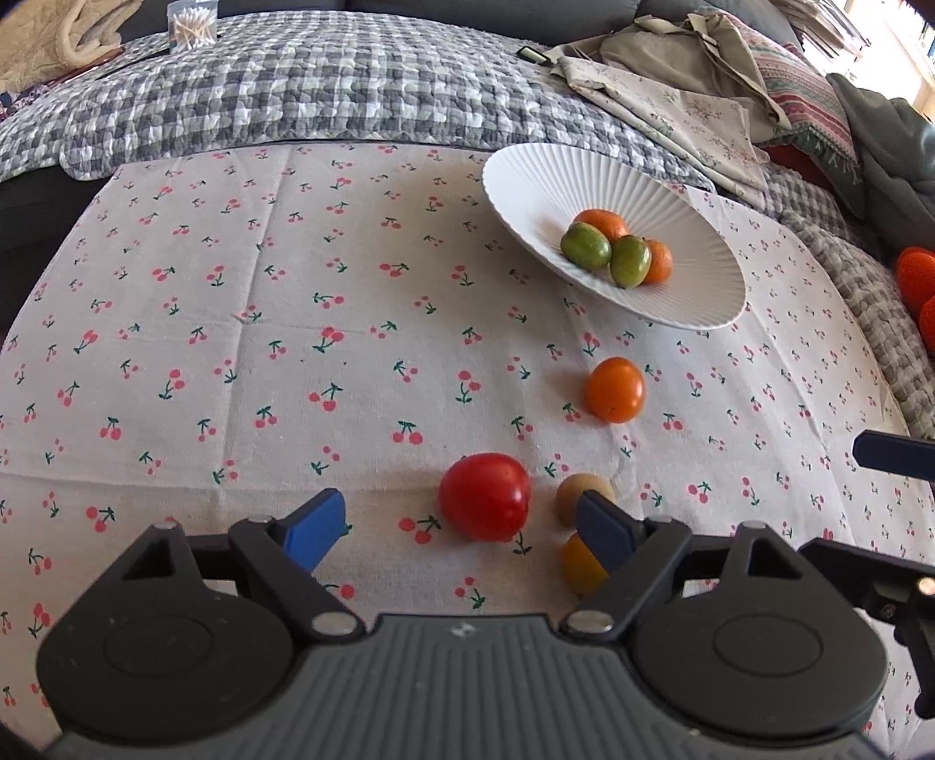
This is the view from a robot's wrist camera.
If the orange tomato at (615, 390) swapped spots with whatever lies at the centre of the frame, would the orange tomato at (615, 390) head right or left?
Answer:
left
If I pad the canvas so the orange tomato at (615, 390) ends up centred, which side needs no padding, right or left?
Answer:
left
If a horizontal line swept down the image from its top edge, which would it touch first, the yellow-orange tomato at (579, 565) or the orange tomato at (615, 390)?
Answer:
the orange tomato
